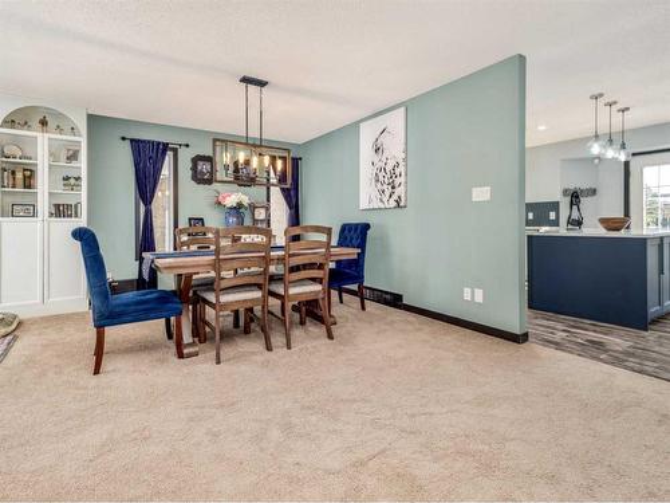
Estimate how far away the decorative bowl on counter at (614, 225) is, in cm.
386.8
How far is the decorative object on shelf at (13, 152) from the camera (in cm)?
416.4
